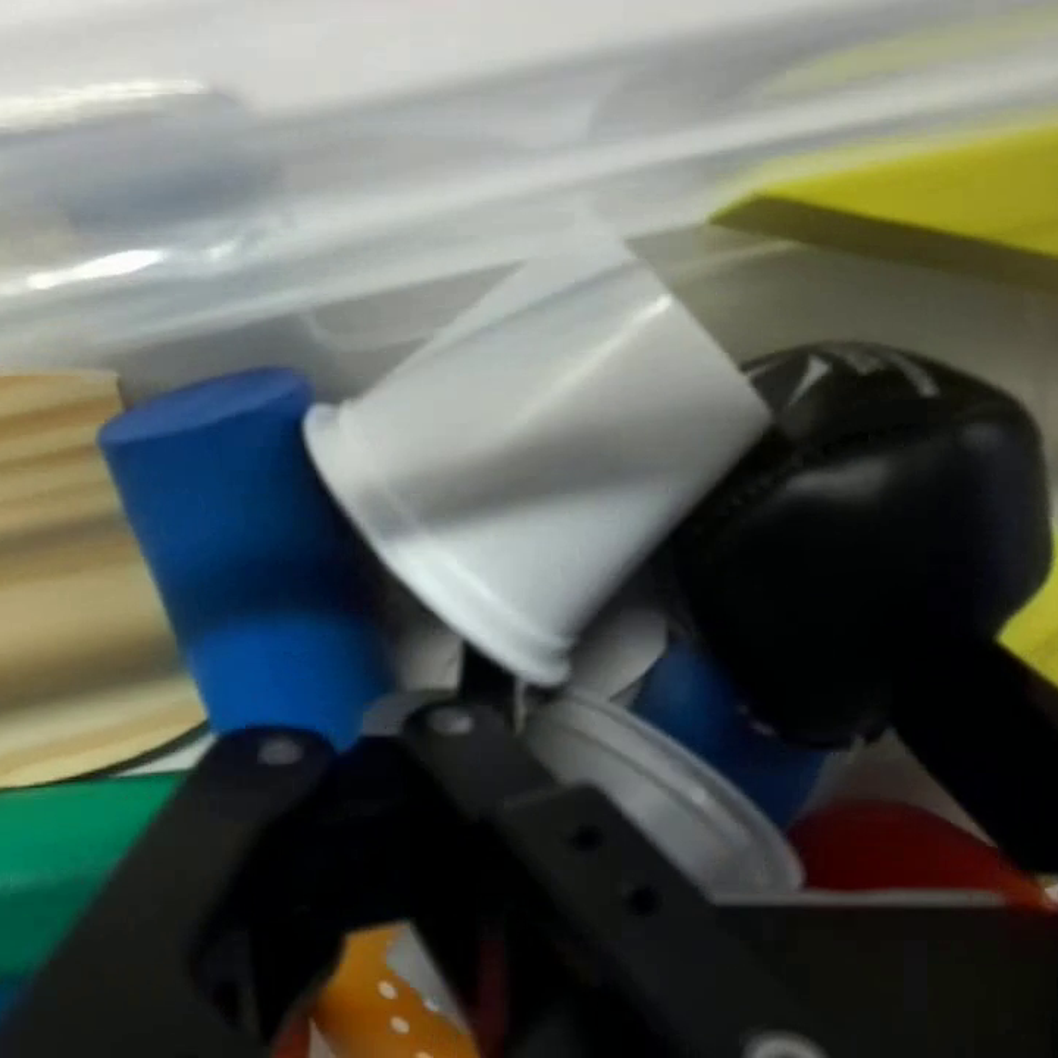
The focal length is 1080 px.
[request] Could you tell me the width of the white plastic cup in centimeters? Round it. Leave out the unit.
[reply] 5
